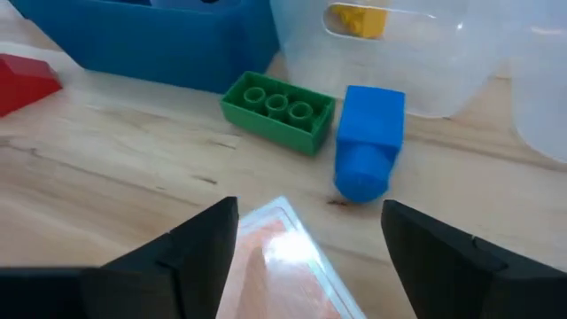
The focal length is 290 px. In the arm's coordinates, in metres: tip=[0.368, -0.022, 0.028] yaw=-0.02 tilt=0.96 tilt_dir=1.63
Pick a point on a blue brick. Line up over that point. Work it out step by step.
Blue brick: pixel (368, 146)
Spot straight below the gripper: (314, 245)
Offset right in the image ≈ 0.029 m
Offset up in the image ≈ 0.040 m
Image right, in the arm's axes = (cos(yaw), sin(yaw)) = (cos(-0.02), sin(-0.02)) = (1.000, -0.020)
Image up, in the arm's axes = (-sin(yaw), cos(yaw)) = (0.020, 1.000)
Move = offset right * image right + offset up * image up = 0.029 * (1.000, -0.020) + 0.040 * (0.020, 1.000) = (0.030, 0.039) m
New position = tip + move = (0.368, -0.022) + (0.030, 0.039) = (0.398, 0.017) m
Length of the move = sqrt(0.030^2 + 0.039^2) = 0.049 m
Lined up before moving (within 0.02 m)? 0.049 >= 0.02, so no
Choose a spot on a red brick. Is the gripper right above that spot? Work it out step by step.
Red brick: pixel (26, 81)
Spot straight below the gripper: (314, 245)
Offset right in the image ≈ -0.211 m
Offset up in the image ≈ 0.127 m
Image right, in the arm's axes = (cos(yaw), sin(yaw)) = (cos(-0.02), sin(-0.02)) = (1.000, -0.020)
Image up, in the arm's axes = (-sin(yaw), cos(yaw)) = (0.020, 1.000)
Move = offset right * image right + offset up * image up = -0.211 * (1.000, -0.020) + 0.127 * (0.020, 1.000) = (-0.208, 0.131) m
New position = tip + move = (0.368, -0.022) + (-0.208, 0.131) = (0.160, 0.109) m
Length of the move = sqrt((-0.208)^2 + 0.131^2) = 0.246 m
Lined up (within 0.02 m)? 0.246 >= 0.02, so no
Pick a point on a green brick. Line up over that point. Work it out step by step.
Green brick: pixel (276, 110)
Spot straight below the gripper: (314, 245)
Offset right in the image ≈ -0.017 m
Offset up in the image ≈ 0.075 m
Image right, in the arm's axes = (cos(yaw), sin(yaw)) = (cos(-0.02), sin(-0.02)) = (1.000, -0.020)
Image up, in the arm's axes = (-sin(yaw), cos(yaw)) = (0.020, 1.000)
Move = offset right * image right + offset up * image up = -0.017 * (1.000, -0.020) + 0.075 * (0.020, 1.000) = (-0.016, 0.075) m
New position = tip + move = (0.368, -0.022) + (-0.016, 0.075) = (0.352, 0.053) m
Length of the move = sqrt((-0.016)^2 + 0.075^2) = 0.077 m
Lined up before moving (within 0.02 m)? 0.077 >= 0.02, so no
